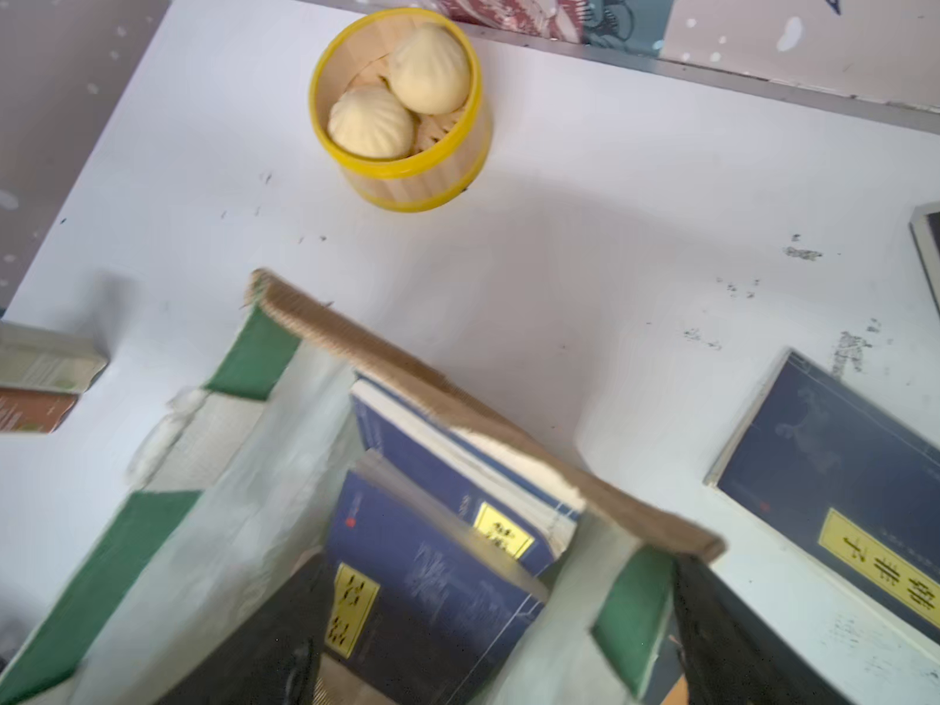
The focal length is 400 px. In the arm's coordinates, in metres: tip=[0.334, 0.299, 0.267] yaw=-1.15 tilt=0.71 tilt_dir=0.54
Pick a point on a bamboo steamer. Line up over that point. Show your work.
Bamboo steamer: pixel (418, 182)
Going straight down, the gripper lands at: (525, 514)
Error right in the image ≈ -0.103 m
Error up in the image ≈ 0.252 m
Image right, in the arm's axes = (cos(yaw), sin(yaw)) = (cos(-1.15), sin(-1.15)) = (0.408, -0.913)
Image up, in the arm's axes = (-sin(yaw), cos(yaw)) = (0.913, 0.408)
Move = error right × image right + error up × image up = -0.103 × (0.408, -0.913) + 0.252 × (0.913, 0.408) = (0.188, 0.197) m
Goal = tip + move = (0.334, 0.299) + (0.188, 0.197) = (0.522, 0.496) m
Distance to move = √(0.188² + 0.197²) = 0.272 m
Lined up before moving (within 0.02 m)? 0.272 ≥ 0.02, so no
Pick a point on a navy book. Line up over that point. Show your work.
Navy book: pixel (833, 473)
Going straight down, the gripper lands at: (525, 514)
Error right in the image ≈ 0.234 m
Error up in the image ≈ 0.013 m
Image right, in the arm's axes = (cos(yaw), sin(yaw)) = (cos(-1.15), sin(-1.15)) = (0.408, -0.913)
Image up, in the arm's axes = (-sin(yaw), cos(yaw)) = (0.913, 0.408)
Move = error right × image right + error up × image up = 0.234 × (0.408, -0.913) + 0.013 × (0.913, 0.408) = (0.107, -0.208) m
Goal = tip + move = (0.334, 0.299) + (0.107, -0.208) = (0.441, 0.091) m
Distance to move = √(0.107² + (-0.208)²) = 0.234 m
Lined up before moving (within 0.02 m)? 0.234 ≥ 0.02, so no
